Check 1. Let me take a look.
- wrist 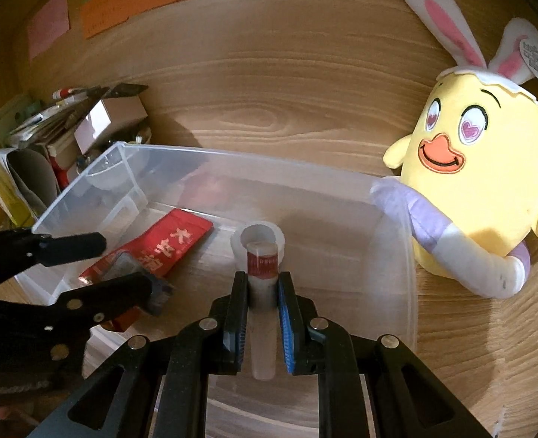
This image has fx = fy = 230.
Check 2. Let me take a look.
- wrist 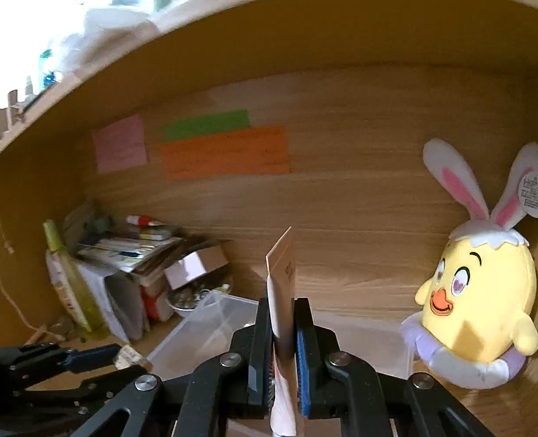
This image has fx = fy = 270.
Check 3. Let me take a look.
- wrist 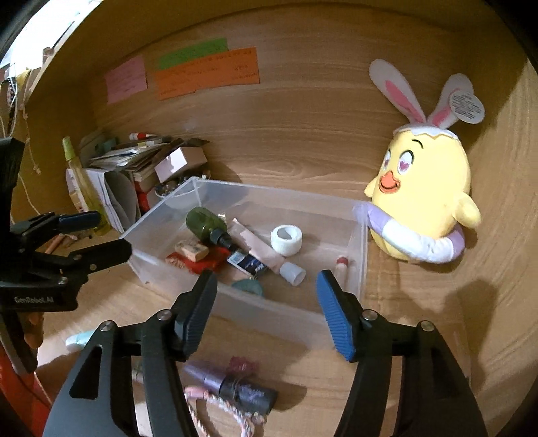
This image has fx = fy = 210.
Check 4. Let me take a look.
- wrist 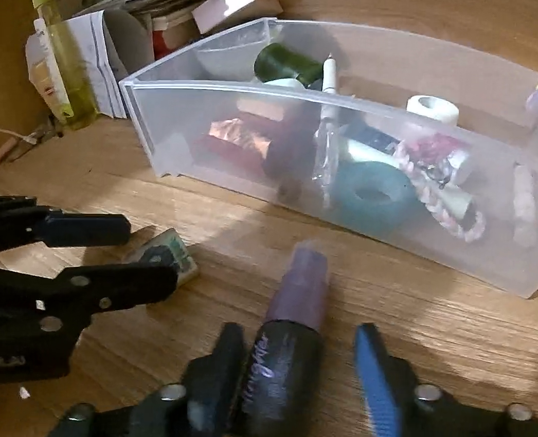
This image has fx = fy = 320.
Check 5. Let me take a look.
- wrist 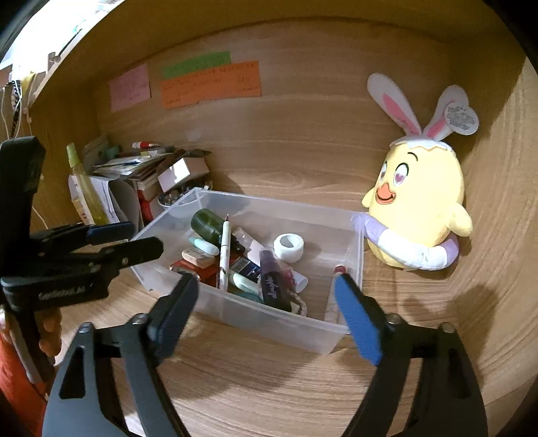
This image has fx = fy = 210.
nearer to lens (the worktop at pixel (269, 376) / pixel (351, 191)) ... The worktop at pixel (269, 376)
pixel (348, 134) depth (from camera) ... 294 mm
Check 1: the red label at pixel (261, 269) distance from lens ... 115 mm
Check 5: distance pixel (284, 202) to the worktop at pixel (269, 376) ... 211 mm
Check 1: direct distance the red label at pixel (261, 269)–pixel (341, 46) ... 213 mm
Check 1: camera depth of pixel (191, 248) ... 195 mm
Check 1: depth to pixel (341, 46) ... 169 mm
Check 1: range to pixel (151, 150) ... 178 mm
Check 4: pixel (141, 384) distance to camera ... 118 mm
